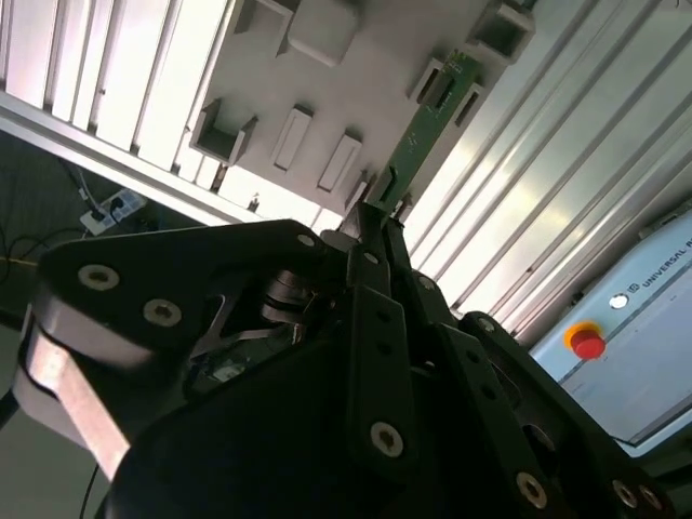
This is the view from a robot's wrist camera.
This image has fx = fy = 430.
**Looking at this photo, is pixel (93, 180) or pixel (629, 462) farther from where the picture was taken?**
pixel (93, 180)

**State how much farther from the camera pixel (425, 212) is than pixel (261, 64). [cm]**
approximately 7.0 cm

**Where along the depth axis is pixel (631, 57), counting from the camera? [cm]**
approximately 33.3 cm

